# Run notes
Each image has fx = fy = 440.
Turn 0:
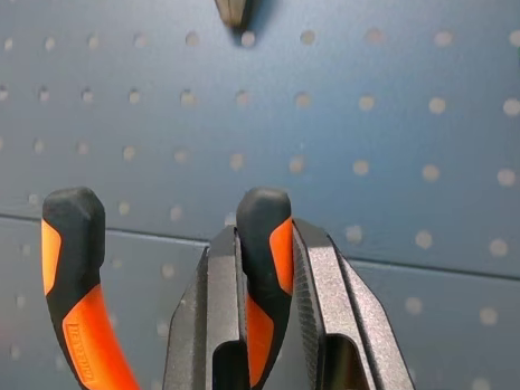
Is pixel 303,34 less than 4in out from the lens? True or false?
False.
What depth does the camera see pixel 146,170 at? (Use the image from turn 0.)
Maybe 7.6in.
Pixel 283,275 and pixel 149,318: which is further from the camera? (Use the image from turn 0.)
That's pixel 149,318.
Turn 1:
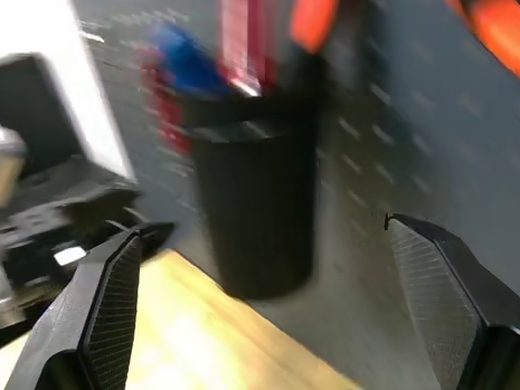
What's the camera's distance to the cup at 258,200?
The camera is 7.6in from the cup at 258,200.
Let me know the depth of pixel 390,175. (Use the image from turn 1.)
It's about 9.8in away.
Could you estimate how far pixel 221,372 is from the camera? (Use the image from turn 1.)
Maybe 16.7in.
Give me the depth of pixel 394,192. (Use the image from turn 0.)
Looks like 6.5in.
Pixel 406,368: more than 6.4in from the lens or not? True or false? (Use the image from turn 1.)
True.
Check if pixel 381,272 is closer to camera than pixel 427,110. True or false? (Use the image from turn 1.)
False.
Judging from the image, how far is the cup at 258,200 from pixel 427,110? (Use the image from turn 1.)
It comes to 3.7in.
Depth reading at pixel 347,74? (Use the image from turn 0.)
Roughly 6.8in.
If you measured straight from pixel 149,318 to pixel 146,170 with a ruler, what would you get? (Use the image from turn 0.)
About 2.5in.
